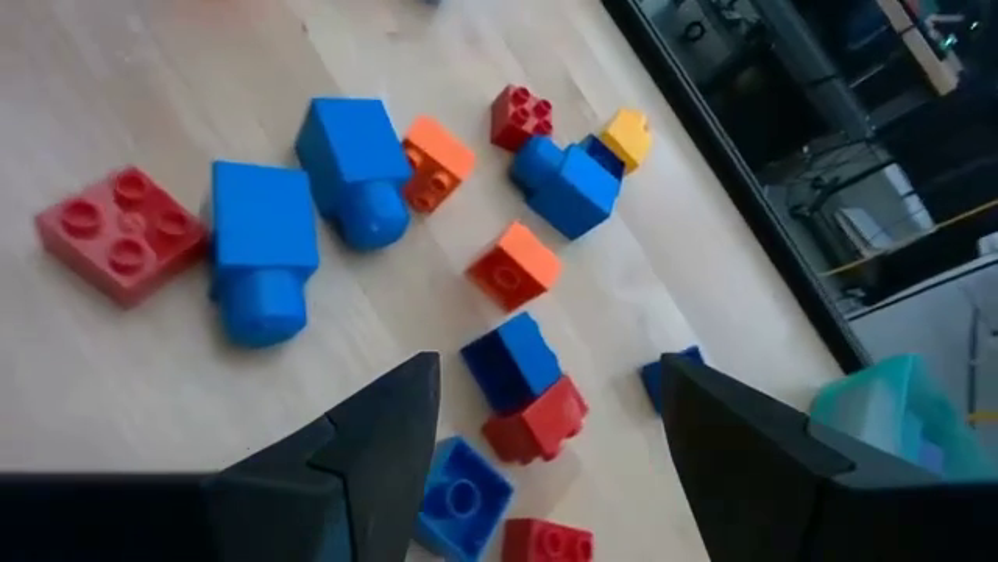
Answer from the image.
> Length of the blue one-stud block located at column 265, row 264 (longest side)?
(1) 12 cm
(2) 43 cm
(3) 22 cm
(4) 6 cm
4
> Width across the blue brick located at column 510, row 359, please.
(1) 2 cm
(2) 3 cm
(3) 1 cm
2
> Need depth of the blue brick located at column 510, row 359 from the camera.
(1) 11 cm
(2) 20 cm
2
